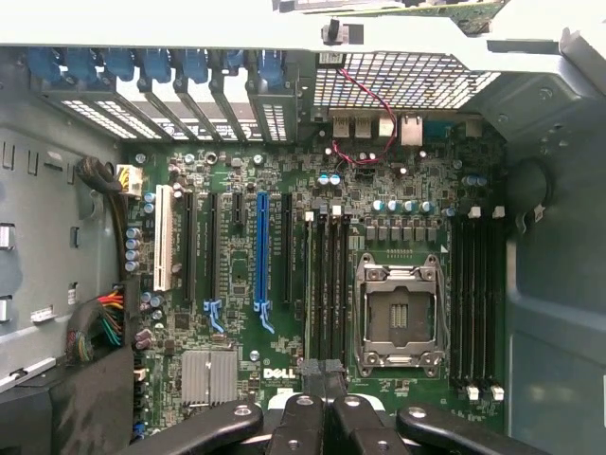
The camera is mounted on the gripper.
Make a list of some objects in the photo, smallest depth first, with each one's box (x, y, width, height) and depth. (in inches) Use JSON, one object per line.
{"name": "blue plastic clip", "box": [258, 50, 26, 37], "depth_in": 7.7}
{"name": "blue plastic clip", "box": [142, 48, 29, 35], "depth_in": 7.8}
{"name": "blue plastic clip", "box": [181, 49, 27, 34], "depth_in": 7.8}
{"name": "blue plastic clip", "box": [27, 47, 35, 36], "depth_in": 7.8}
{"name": "blue plastic clip", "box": [103, 48, 31, 34], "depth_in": 7.8}
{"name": "blue plastic clip", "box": [64, 47, 34, 36], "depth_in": 7.8}
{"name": "multicolored wire bundle", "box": [66, 289, 58, 73], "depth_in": 10.9}
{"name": "blue plastic clip", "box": [204, 300, 20, 34], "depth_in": 11.9}
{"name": "blue expansion slot", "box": [254, 191, 21, 143], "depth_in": 11.9}
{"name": "white expansion slot", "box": [153, 185, 20, 106], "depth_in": 11.9}
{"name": "black memory slot", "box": [205, 192, 15, 108], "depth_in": 12.1}
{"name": "black memory slot", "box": [182, 191, 16, 111], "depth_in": 12.2}
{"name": "black memory slot", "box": [281, 193, 12, 110], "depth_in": 12.2}
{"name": "black memory slot", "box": [450, 218, 12, 169], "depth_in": 12.3}
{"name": "black memory slot", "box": [333, 214, 17, 154], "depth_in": 12.4}
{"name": "black memory slot", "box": [323, 217, 15, 142], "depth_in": 12.4}
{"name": "black memory slot", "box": [310, 213, 17, 146], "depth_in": 12.5}
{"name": "green motherboard", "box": [129, 122, 376, 312], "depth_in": 12.5}
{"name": "black memory slot", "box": [473, 219, 15, 165], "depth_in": 12.5}

